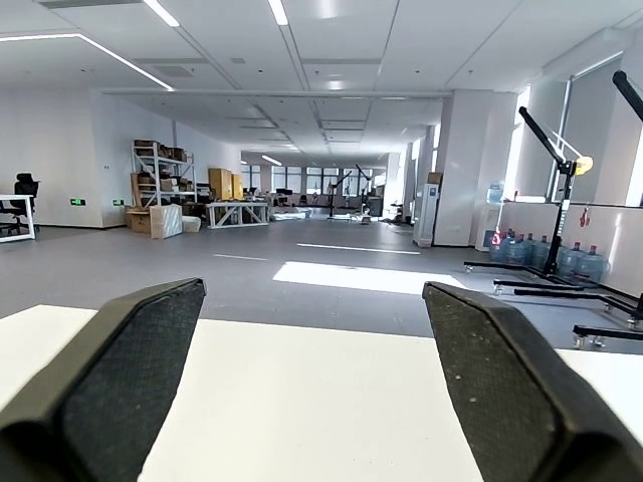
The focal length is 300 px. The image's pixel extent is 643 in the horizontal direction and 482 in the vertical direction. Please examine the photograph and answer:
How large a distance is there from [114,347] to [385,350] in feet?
1.338

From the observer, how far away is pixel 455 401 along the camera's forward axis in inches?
3.13

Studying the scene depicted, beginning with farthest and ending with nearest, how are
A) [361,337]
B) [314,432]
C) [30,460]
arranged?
1. [361,337]
2. [314,432]
3. [30,460]

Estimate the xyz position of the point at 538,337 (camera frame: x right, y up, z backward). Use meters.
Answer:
(0.044, -0.015, -0.062)

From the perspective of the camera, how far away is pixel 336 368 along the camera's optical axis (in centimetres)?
39.4

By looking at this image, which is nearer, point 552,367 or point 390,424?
point 552,367

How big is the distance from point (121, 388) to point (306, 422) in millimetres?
281

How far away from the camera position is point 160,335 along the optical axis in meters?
0.075

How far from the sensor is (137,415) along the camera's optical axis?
0.068m

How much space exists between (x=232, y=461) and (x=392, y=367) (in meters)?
0.219

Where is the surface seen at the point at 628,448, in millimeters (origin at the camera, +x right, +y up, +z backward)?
(49, -30, -47)

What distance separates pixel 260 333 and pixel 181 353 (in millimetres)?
386

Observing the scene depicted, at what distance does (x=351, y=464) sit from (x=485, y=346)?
0.254 meters

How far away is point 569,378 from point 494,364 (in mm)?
12

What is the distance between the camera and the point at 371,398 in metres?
0.343

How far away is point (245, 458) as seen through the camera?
0.267 meters

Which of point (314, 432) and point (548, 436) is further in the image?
point (314, 432)

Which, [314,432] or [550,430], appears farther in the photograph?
[314,432]

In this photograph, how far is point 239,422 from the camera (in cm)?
30.4

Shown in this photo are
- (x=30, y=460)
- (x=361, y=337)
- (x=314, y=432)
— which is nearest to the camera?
(x=30, y=460)

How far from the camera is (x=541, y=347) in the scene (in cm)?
6.0

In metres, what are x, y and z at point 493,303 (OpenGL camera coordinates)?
(0.040, -0.010, -0.071)

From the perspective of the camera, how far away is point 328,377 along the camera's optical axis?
376 mm
